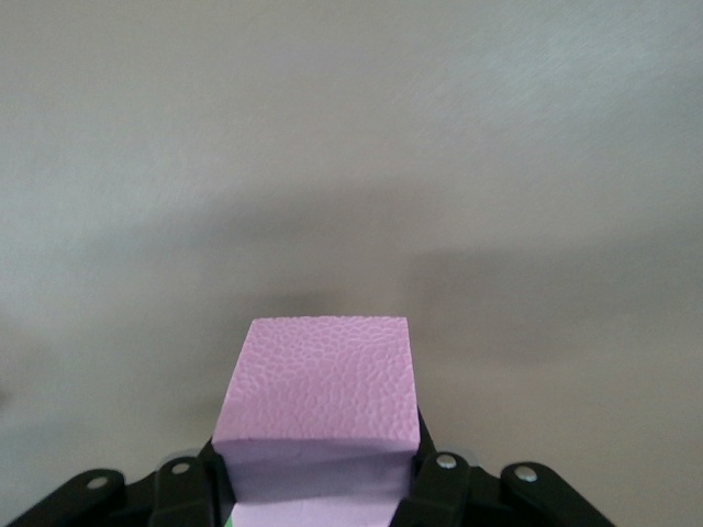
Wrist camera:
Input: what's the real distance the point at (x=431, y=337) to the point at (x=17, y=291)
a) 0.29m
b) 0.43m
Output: a
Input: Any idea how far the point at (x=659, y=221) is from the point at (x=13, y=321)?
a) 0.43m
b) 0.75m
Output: a
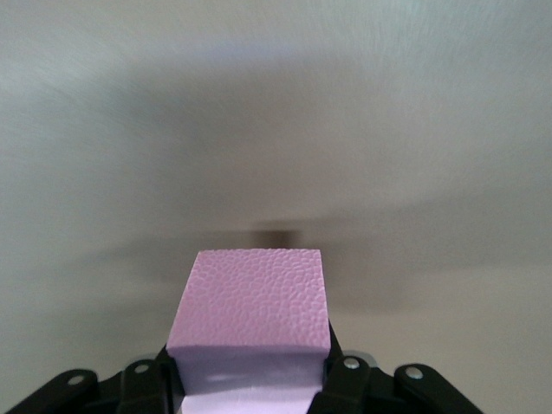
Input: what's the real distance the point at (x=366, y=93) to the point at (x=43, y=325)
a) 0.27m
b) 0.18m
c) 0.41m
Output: a
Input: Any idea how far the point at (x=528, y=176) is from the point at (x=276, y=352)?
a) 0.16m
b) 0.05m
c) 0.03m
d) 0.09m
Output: a
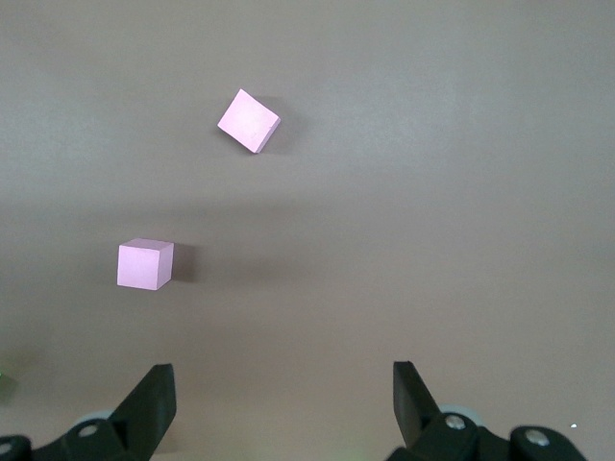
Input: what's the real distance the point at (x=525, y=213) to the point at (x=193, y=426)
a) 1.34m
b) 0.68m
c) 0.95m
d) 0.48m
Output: b
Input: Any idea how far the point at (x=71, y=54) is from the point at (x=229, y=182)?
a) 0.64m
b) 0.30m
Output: b
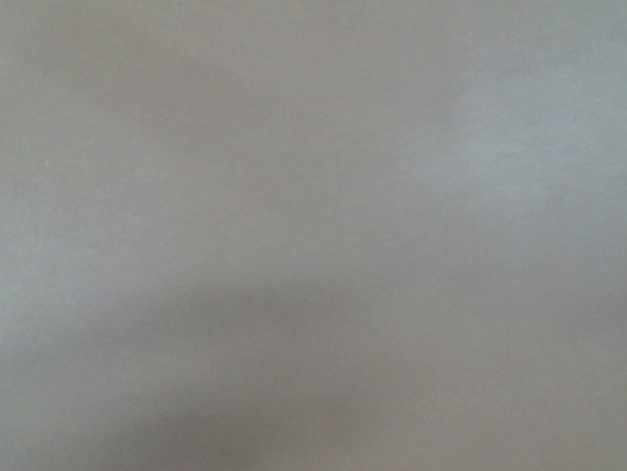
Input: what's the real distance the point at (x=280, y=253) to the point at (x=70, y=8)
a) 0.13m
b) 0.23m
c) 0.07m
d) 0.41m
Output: b
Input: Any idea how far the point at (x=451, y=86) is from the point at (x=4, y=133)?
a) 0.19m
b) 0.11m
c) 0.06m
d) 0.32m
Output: d
